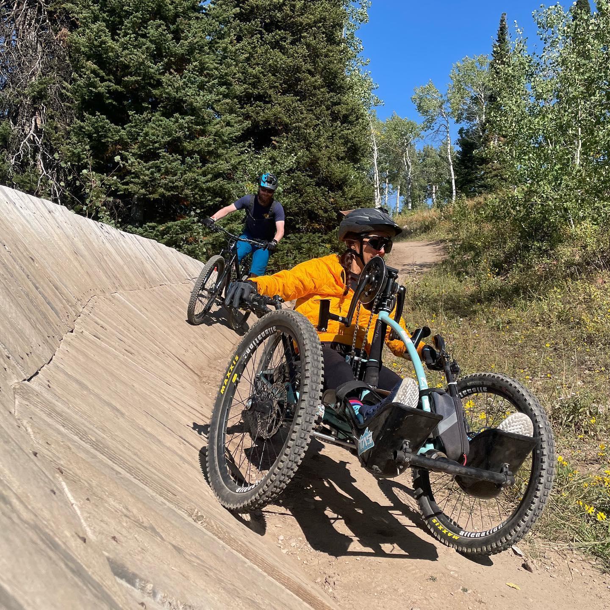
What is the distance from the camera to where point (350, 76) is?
24547mm

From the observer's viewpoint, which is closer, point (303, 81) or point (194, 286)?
point (194, 286)

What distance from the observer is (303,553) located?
9.84 feet

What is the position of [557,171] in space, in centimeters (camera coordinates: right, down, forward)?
(574, -303, 1260)

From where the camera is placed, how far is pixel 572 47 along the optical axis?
13828 mm

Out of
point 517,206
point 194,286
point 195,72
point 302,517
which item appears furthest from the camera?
point 517,206

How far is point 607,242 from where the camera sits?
11.5 metres

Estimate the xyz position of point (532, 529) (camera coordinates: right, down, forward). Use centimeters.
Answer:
(135, 133, 329)

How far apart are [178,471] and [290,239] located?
14.0 metres

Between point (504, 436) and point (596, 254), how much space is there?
33.3 feet

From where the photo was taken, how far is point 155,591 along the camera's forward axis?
1459 millimetres

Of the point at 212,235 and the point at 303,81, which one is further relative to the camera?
the point at 303,81

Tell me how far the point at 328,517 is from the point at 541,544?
1.39 metres

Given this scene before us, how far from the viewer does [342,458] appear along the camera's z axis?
454cm

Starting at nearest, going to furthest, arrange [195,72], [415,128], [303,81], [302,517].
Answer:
[302,517] < [195,72] < [303,81] < [415,128]

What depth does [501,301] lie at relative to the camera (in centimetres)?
1139

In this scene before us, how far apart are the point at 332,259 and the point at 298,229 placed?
46.0ft

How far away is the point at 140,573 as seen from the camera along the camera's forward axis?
148cm

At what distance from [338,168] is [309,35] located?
18.1 ft

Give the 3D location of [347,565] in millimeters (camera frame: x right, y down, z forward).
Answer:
(226, 1382, 2939)

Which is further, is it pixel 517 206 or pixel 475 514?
pixel 517 206

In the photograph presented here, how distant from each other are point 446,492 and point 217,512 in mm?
2118

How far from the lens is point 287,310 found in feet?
10.3
